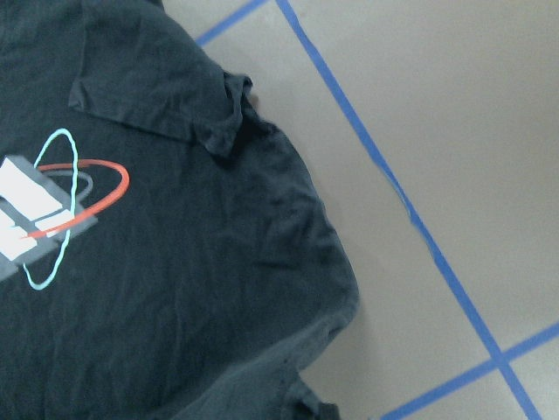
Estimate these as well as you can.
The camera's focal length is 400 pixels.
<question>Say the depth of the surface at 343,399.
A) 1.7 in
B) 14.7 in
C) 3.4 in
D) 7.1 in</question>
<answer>B)</answer>
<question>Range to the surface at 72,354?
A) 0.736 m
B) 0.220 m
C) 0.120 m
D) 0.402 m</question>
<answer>D)</answer>
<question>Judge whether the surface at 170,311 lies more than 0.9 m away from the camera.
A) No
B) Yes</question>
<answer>A)</answer>
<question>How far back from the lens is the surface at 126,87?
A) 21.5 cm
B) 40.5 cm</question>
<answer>B)</answer>
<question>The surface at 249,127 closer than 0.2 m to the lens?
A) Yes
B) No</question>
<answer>B)</answer>
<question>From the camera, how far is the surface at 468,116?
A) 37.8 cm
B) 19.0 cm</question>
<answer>A)</answer>
